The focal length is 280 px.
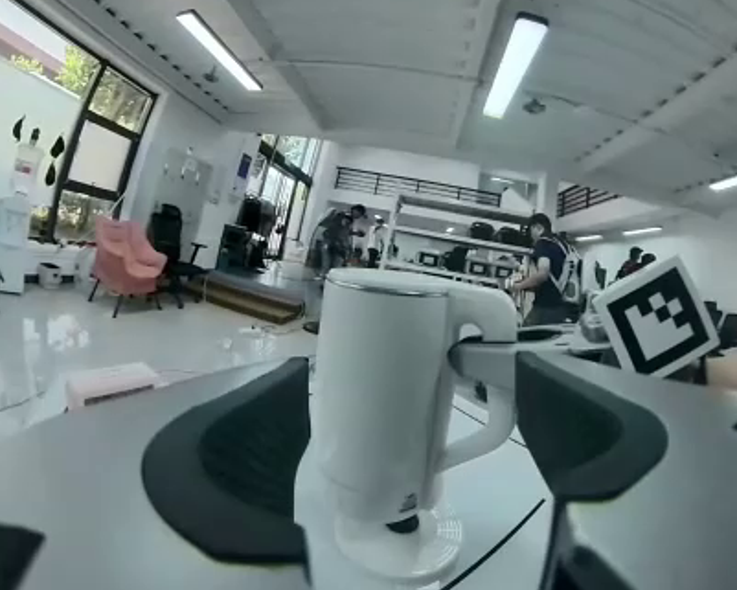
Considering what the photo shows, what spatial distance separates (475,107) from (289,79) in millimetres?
2097

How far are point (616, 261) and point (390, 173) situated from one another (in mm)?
5113

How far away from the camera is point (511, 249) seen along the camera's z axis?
115.52 inches

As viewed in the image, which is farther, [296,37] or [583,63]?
[296,37]

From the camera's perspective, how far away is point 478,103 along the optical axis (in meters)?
2.311

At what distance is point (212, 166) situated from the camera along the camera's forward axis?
11.845 feet

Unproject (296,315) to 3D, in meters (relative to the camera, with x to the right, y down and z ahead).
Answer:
(-0.935, 0.276, 3.706)

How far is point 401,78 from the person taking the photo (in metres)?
2.188

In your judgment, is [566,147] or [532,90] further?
[566,147]

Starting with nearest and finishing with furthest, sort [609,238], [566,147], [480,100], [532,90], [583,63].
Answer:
[583,63] < [532,90] < [480,100] < [566,147] < [609,238]

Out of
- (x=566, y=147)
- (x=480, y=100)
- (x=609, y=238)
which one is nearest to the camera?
(x=480, y=100)

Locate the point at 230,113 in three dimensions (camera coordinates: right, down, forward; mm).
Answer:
(-2399, -2832, 3780)

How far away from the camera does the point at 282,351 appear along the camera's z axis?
8.709 feet

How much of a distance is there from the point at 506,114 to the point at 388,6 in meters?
1.782

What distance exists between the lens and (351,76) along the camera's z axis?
233.0cm

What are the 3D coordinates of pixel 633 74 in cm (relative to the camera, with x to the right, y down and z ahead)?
(208.5, -165.8, 111.8)

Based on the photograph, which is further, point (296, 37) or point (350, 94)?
point (350, 94)

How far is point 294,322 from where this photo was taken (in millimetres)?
3545

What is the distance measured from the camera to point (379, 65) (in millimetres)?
2051

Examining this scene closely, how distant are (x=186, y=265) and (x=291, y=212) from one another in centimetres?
275.8

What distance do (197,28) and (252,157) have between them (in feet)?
11.276

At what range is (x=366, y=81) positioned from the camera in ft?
7.826

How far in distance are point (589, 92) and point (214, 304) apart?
190.13 inches
